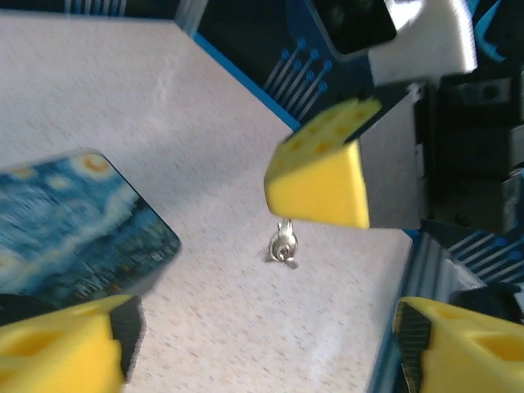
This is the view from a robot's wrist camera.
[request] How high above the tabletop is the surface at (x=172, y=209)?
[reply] Its height is 0.0 cm.
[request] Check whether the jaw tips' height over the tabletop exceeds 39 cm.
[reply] no
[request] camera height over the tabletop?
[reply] The camera is at 30.2 cm.
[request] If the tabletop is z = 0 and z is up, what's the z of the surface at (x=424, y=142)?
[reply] Its height is 26.3 cm.
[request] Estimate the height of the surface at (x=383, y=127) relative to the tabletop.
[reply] It's 26.5 cm up.
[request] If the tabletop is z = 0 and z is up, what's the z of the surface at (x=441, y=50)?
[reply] Its height is 29.3 cm.
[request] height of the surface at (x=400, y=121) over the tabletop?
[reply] Its height is 26.8 cm.
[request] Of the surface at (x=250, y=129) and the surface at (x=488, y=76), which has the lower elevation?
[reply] The surface at (x=250, y=129) is lower.
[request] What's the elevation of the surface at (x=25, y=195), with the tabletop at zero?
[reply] It's 7.5 cm up.
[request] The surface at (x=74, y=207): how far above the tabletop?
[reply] Its height is 7.5 cm.
